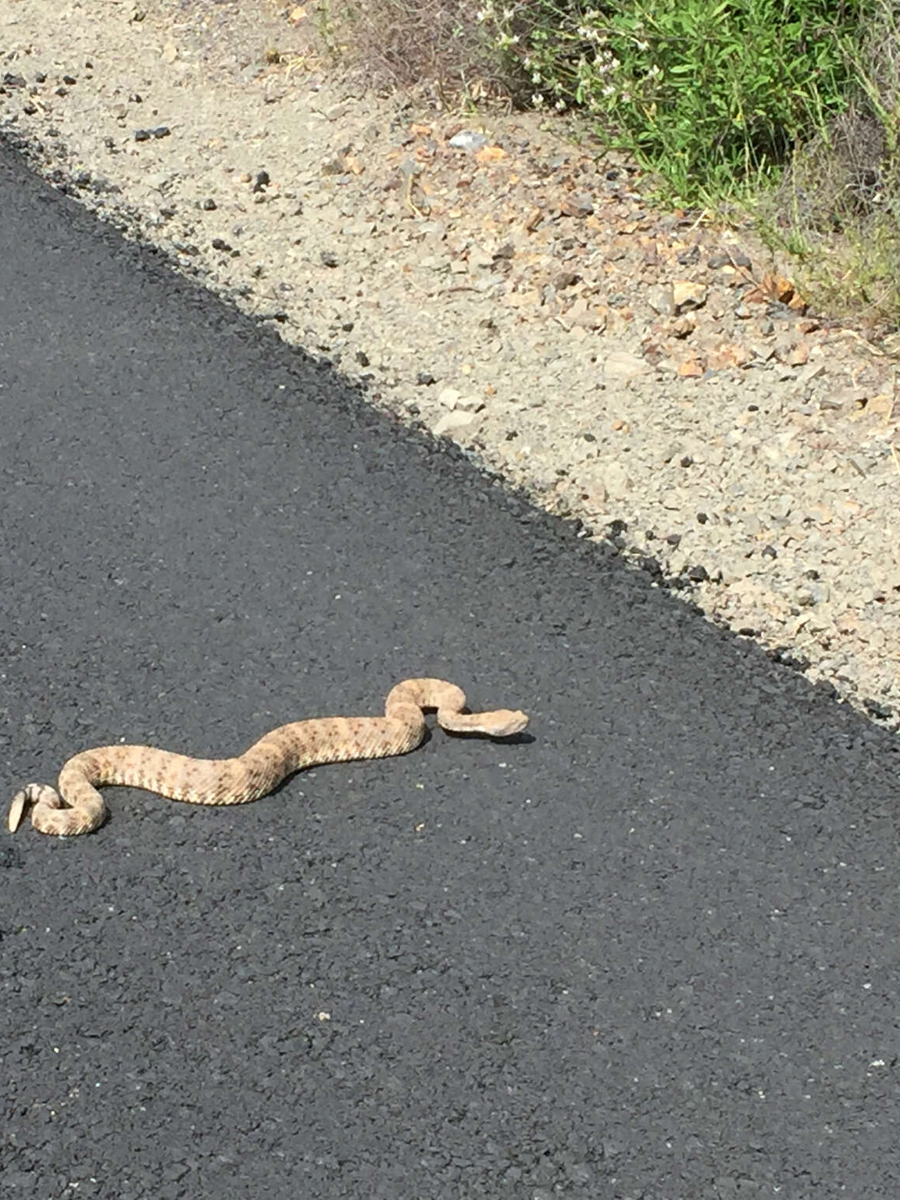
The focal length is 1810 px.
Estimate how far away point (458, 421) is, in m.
7.316
